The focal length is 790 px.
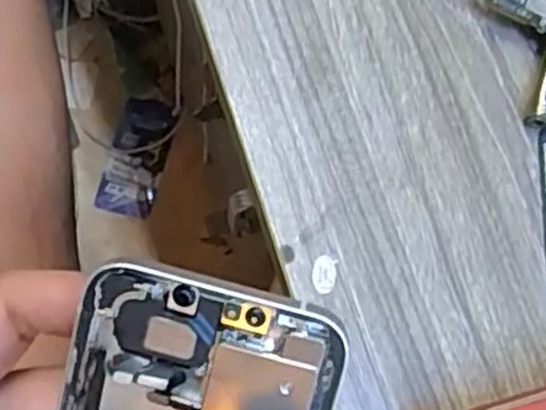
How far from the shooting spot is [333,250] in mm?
258

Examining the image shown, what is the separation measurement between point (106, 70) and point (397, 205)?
34.59 inches

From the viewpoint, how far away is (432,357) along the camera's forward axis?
25.1cm

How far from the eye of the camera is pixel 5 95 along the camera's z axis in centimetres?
42.6

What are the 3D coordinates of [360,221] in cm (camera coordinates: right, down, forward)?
(2.9, 0.5, 26.0)

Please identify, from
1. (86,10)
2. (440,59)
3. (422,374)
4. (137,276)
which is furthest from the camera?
(86,10)

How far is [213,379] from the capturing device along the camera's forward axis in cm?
21.2

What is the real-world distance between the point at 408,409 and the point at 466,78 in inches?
4.53

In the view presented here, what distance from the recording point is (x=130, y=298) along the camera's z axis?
209 millimetres

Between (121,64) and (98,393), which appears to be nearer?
(98,393)

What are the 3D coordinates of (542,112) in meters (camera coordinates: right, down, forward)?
(0.092, -0.031, 0.268)

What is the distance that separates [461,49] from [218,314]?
0.137 metres

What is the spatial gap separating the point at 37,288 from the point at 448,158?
0.139m

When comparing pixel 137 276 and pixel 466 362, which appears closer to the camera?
pixel 137 276

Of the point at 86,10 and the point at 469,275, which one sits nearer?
the point at 469,275

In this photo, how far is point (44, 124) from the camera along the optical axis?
0.440 meters

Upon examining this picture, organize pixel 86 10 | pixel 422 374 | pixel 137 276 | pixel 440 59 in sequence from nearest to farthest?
pixel 137 276
pixel 422 374
pixel 440 59
pixel 86 10

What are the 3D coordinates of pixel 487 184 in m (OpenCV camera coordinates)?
(0.073, -0.007, 0.268)

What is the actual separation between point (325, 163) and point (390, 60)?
45 mm

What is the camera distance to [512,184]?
269 mm

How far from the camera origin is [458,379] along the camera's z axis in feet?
0.817

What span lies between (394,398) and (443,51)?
121 millimetres

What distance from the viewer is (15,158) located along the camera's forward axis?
1.421 feet
